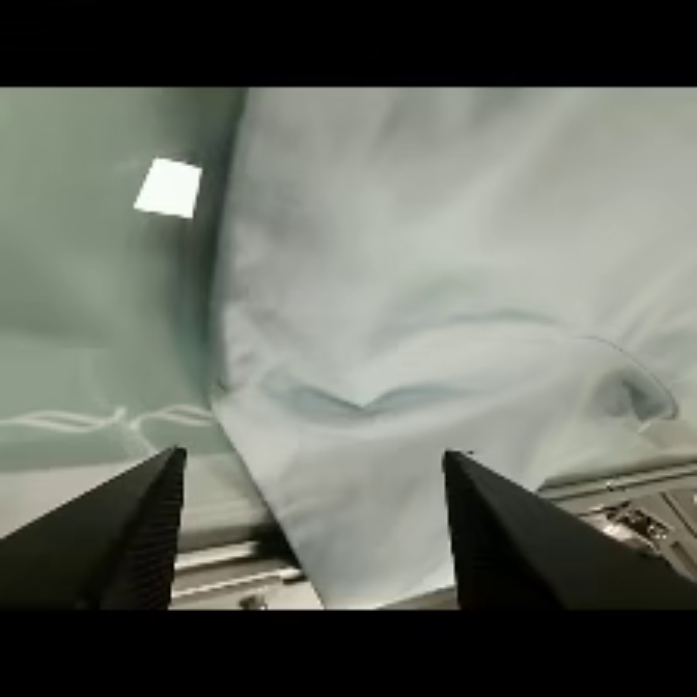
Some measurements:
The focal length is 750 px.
The distance between the lens and the spot at column 592, row 471 is 42.1 cm.
In this image, the depth of the spot at column 689, row 480 is roughly 49.8 cm.
From the lens, the spot at column 689, row 490 is about 51.3 cm away.
